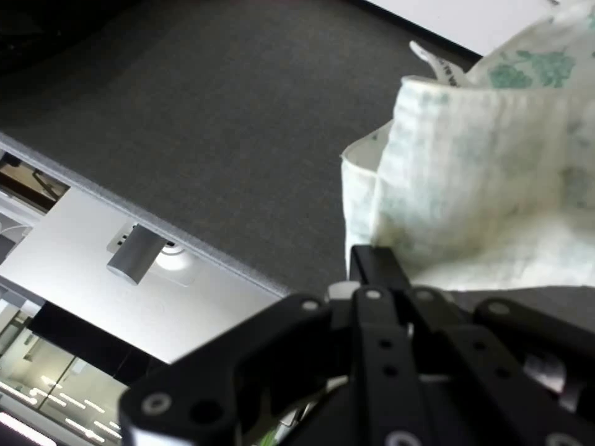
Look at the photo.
nearer to lens (the surface at (431, 415) / the surface at (44, 102)): surface at (431, 415)
which farther the surface at (29, 311) vs the surface at (341, 254): surface at (29, 311)
direct distance the surface at (44, 102)–the surface at (29, 311) (cm): 490.1
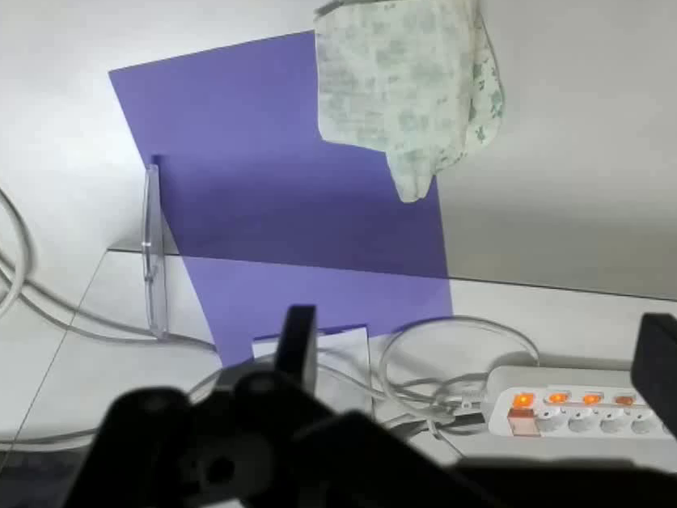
nearer to lens (the surface at (94, 5) / the surface at (395, 340)): surface at (94, 5)
which farther the surface at (201, 258) vs the surface at (162, 10): surface at (201, 258)
direct distance the surface at (249, 456)–the surface at (8, 313) (cm): 58.4
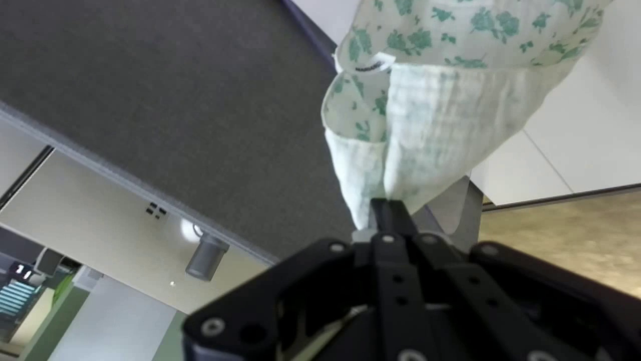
nearer to lens (the surface at (434, 304) / the surface at (27, 332)): surface at (434, 304)
which farther the surface at (116, 337) vs the surface at (402, 217): surface at (116, 337)
direct distance the surface at (402, 217)–the surface at (517, 222) (cm): 234.4
